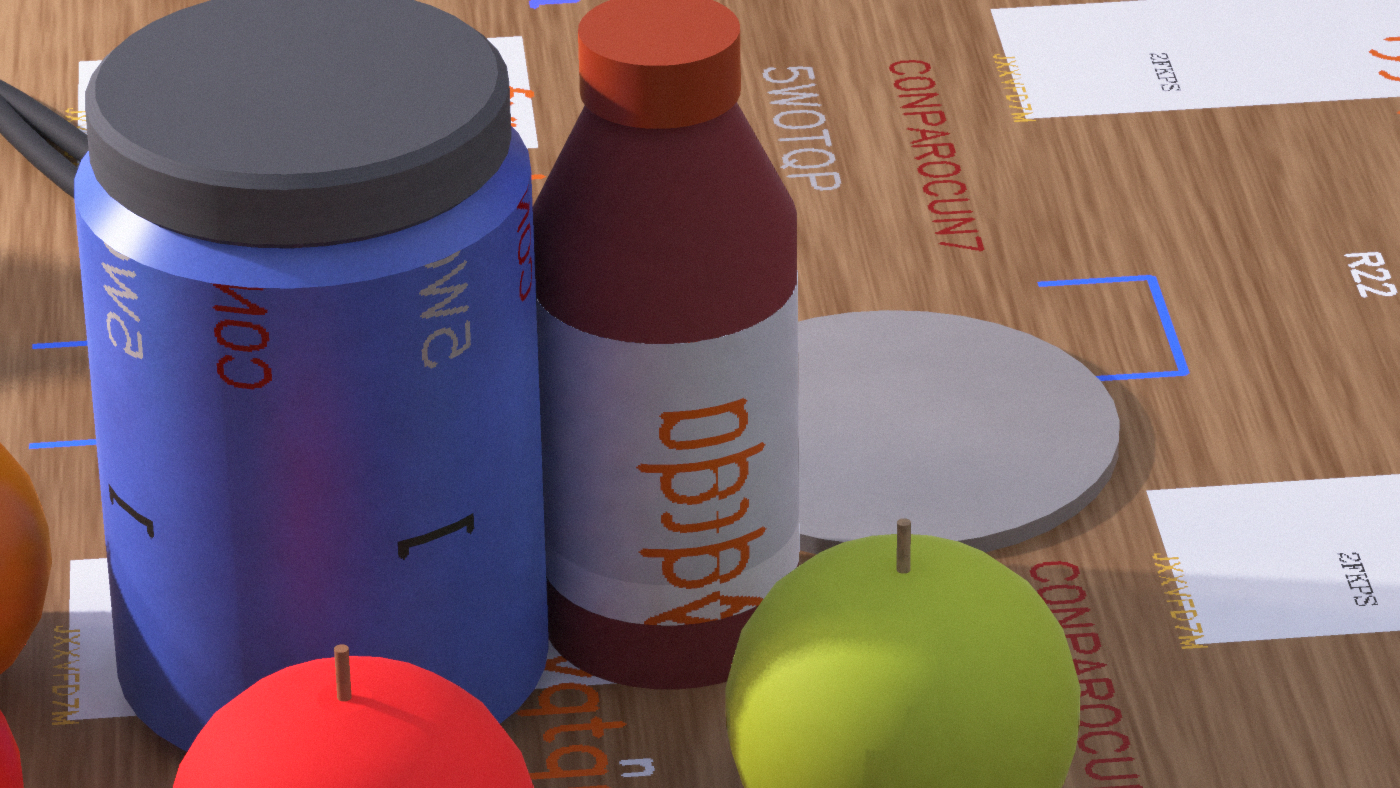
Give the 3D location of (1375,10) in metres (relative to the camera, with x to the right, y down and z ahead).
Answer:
(0.163, -0.093, 1.224)

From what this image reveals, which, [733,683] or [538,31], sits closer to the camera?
[733,683]

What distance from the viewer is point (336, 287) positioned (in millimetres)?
894

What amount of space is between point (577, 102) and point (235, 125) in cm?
29.2

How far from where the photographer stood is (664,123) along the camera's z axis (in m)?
0.93

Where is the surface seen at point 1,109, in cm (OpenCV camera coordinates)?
(-16.2, -6.6, 117.8)

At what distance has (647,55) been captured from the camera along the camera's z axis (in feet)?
3.04

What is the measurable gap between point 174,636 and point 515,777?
0.09m

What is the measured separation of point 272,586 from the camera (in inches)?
36.45

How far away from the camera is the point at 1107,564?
1.02 metres

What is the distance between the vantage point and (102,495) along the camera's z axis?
3.127 feet

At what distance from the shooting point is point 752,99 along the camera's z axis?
1189 mm

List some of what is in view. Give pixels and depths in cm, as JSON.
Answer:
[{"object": "bottle", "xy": [664, 354], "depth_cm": 94.2}]

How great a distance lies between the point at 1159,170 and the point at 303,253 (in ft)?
1.04

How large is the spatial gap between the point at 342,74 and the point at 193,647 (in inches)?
4.38

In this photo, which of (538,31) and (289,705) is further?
(538,31)

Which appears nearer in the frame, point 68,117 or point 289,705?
point 289,705

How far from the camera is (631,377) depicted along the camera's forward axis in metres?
0.94
